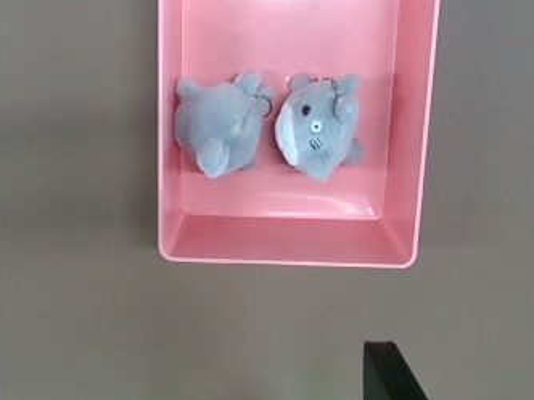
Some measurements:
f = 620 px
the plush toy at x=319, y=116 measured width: 2.9in
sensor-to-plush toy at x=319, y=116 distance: 22.7in
